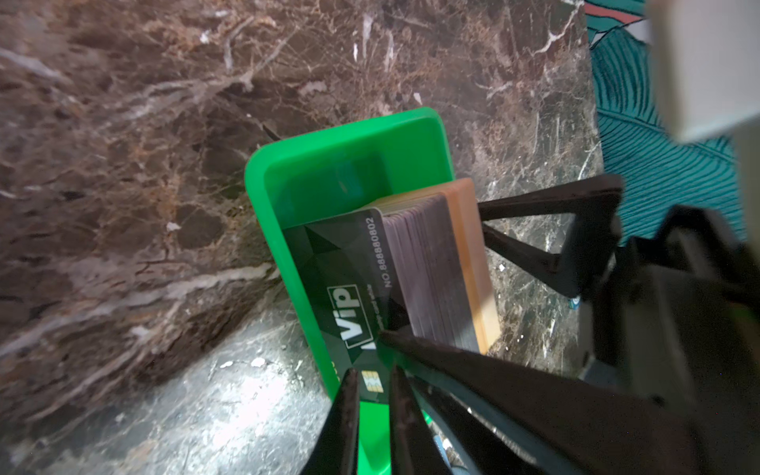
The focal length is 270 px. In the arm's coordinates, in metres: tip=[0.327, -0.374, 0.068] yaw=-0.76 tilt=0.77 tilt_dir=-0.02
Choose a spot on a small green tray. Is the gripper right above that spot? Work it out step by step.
Small green tray: at (315, 175)
Going straight down, the gripper lands at: (322, 348)
Gap right in the picture ≈ 0.001 m
Gap up in the picture ≈ 0.078 m
Picture right, in the arm's axes = (cos(yaw), sin(yaw)) = (cos(-0.76), sin(-0.76)) = (0.725, -0.689)
Picture up, in the arm's axes = (-sin(yaw), cos(yaw)) = (0.689, 0.725)
Move = gap right · picture right + gap up · picture up = 0.001 · (0.725, -0.689) + 0.078 · (0.689, 0.725) = (0.054, 0.056) m
Target = tip + move = (0.327, -0.374) + (0.054, 0.056) = (0.381, -0.318) m
Length of the move = √(0.054² + 0.056²) = 0.078 m
Lined up (within 0.02 m)? 0.078 ≥ 0.02, so no
